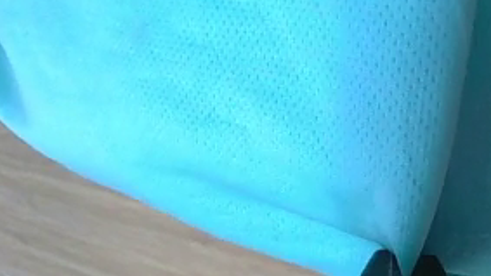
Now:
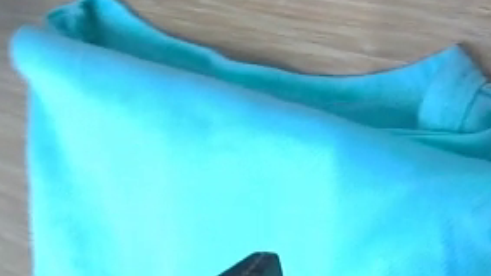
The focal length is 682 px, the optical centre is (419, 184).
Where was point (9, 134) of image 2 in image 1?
out of view
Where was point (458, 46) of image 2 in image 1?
out of view
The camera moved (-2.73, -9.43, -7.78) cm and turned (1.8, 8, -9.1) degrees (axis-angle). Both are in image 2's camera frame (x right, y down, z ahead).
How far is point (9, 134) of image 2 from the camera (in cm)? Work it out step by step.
Match in image 1: out of view, so can't triangulate
Depth by eye: about 34.0 cm
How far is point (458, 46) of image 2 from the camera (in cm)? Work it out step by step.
Match in image 1: out of view, so can't triangulate
Depth by eye: about 20.5 cm
